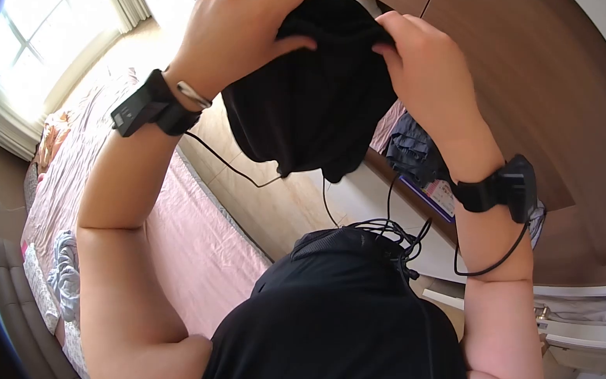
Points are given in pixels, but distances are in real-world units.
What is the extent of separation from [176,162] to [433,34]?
1.194 meters

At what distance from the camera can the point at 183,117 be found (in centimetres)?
20.7

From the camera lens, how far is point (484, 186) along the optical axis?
189 mm

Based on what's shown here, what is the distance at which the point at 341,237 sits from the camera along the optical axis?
473 millimetres

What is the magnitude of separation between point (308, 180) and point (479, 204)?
137.2 cm

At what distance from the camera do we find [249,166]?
5.297 ft

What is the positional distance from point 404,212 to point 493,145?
1668 millimetres

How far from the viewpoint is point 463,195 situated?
21.6cm

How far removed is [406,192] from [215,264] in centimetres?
82.9

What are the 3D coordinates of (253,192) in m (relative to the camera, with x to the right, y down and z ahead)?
(-0.322, 0.022, 1.534)

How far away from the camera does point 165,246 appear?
0.991 metres

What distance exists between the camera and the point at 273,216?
60.60 inches

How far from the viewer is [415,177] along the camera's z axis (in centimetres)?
66.4

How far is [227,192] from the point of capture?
5.009 feet

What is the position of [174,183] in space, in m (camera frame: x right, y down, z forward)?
(-0.637, -0.020, 1.059)

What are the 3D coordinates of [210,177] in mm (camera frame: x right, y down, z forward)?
(-644, -75, 1576)
